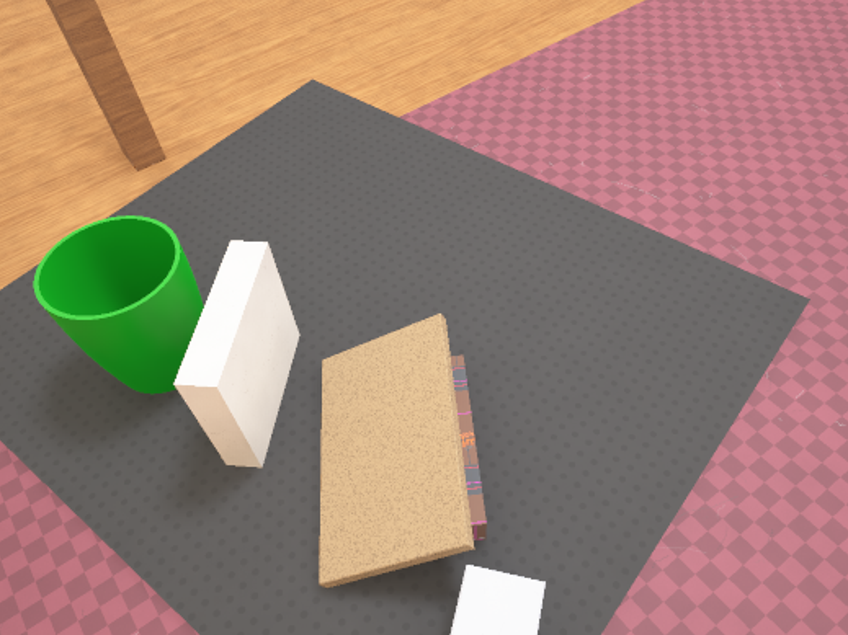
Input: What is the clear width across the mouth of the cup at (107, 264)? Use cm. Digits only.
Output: 6.9
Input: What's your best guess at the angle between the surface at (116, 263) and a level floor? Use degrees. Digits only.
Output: 86
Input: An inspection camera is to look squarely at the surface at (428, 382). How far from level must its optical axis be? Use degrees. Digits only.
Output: 66
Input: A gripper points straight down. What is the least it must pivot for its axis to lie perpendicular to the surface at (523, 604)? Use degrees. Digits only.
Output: 0
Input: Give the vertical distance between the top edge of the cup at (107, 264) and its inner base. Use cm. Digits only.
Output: 7.7
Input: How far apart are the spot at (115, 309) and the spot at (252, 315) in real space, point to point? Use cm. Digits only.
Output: 12.0
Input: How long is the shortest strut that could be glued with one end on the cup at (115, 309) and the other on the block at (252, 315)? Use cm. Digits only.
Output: 2.2
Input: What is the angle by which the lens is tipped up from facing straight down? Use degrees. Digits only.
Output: 40
